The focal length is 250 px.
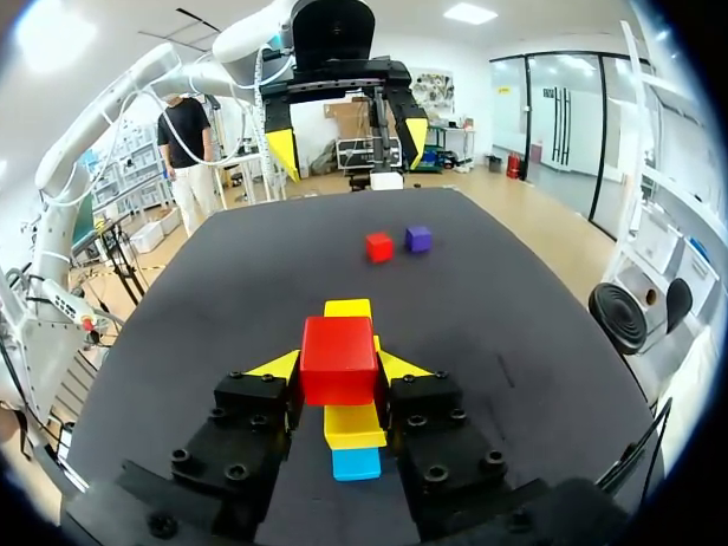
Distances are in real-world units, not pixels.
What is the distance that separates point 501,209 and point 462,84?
2.94m

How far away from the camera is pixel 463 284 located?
314 millimetres

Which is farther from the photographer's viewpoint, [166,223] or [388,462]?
[166,223]

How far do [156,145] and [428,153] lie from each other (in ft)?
16.06

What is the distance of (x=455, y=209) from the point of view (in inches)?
20.37

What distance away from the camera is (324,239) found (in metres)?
0.42

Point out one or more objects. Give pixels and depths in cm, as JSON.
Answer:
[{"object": "red cube", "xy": [338, 359], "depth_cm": 8.7}, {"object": "yellow cubes", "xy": [352, 423], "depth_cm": 10.1}]

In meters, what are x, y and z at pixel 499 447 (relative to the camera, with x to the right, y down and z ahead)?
(0.111, 0.141, 0.143)

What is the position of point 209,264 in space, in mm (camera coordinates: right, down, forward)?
(-268, -14, 377)

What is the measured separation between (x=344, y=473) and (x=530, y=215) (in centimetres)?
301.2

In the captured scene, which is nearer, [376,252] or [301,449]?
[301,449]

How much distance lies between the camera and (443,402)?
2.71 inches

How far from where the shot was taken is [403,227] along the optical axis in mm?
450

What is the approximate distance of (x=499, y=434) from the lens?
15.2 centimetres

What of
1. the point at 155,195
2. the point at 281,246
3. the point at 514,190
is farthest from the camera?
the point at 155,195

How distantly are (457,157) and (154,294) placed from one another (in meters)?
4.69

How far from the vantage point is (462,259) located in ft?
1.19

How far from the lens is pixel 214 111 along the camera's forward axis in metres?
2.98
